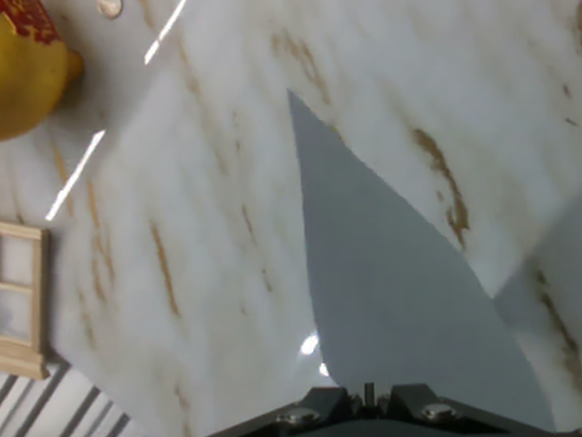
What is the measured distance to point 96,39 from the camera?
2.237 feet

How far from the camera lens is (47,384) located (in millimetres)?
758

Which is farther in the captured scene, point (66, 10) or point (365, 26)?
point (66, 10)

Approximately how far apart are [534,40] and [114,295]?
0.446m

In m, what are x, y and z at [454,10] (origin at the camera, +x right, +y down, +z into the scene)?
(0.128, -0.164, 0.553)

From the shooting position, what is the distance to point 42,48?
0.630m

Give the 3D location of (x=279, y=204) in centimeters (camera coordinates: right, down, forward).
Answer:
(-1.0, -1.3, 63.5)

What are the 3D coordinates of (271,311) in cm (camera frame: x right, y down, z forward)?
(-1.7, 8.2, 65.2)

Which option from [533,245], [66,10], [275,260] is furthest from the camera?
[66,10]

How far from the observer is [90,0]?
679 millimetres

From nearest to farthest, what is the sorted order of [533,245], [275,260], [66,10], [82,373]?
1. [533,245]
2. [275,260]
3. [66,10]
4. [82,373]

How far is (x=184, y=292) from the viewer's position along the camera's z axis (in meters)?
0.683

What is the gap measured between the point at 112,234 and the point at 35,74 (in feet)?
0.527

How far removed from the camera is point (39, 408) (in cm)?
76.6

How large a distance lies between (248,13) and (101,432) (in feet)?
1.398

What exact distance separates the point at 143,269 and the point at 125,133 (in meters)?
0.126

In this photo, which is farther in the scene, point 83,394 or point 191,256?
point 83,394

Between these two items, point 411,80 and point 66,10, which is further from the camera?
point 66,10

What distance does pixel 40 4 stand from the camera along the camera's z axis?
0.652 m

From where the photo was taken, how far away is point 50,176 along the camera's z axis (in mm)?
722

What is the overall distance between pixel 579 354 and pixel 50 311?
19.58 inches

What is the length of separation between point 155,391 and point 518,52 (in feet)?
1.483

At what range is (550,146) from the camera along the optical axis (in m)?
0.540
